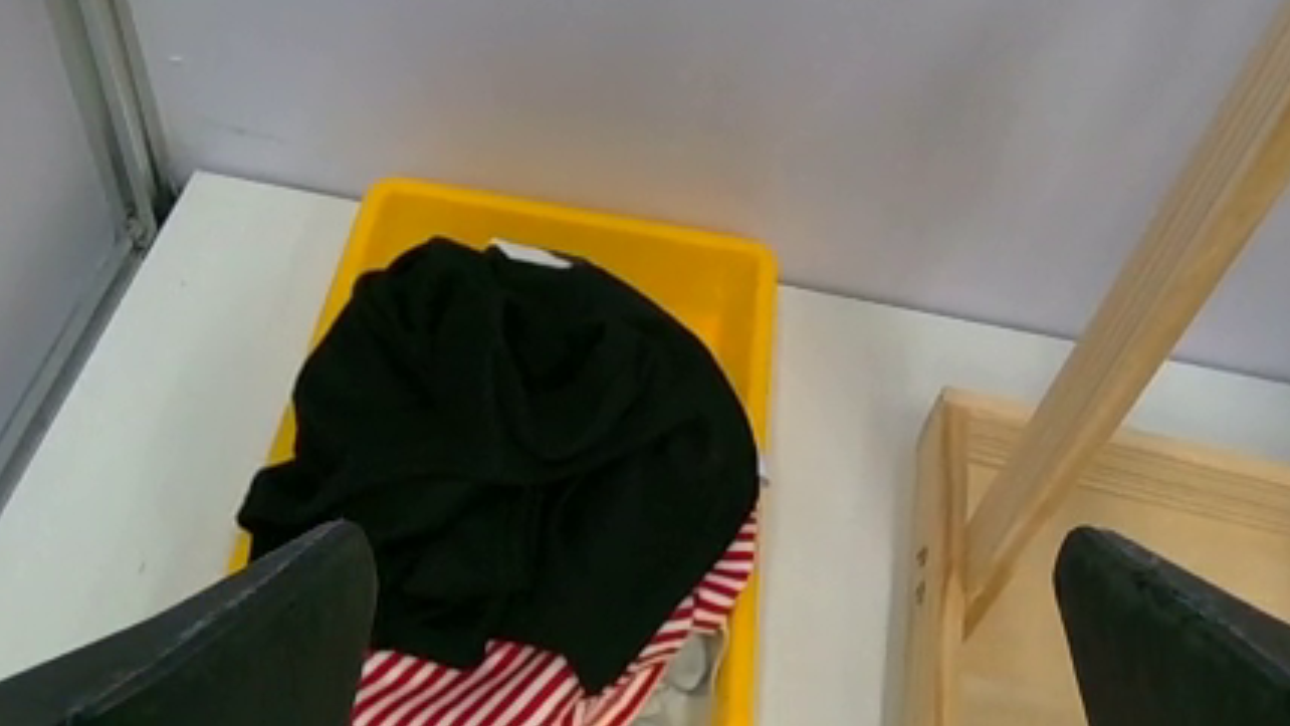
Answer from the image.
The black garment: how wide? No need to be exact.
19 cm
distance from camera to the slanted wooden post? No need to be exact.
39 cm
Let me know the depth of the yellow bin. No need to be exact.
73 cm
